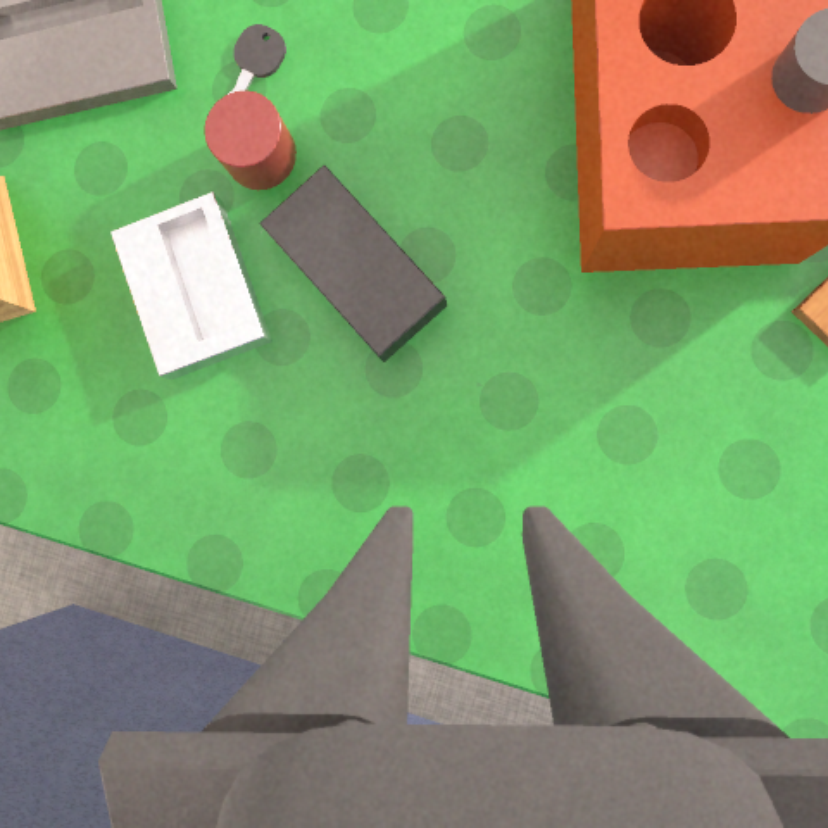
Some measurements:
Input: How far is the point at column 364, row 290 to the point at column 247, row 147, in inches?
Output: 3.3
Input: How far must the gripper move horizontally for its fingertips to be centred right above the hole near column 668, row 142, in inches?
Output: 6.3
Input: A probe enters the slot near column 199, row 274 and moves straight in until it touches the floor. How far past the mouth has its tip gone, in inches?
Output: 0.5
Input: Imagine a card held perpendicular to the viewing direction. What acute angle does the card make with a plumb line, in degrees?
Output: 84
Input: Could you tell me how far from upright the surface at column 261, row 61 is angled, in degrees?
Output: 90
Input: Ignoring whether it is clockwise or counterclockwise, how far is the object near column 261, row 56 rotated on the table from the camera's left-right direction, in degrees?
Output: 61
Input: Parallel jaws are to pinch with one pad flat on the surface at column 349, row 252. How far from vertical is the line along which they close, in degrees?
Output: 0
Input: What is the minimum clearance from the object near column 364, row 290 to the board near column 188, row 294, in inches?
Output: 0.7
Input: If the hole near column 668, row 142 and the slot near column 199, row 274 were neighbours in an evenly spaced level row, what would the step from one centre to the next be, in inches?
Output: 8.3
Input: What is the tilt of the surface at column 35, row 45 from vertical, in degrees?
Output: 90
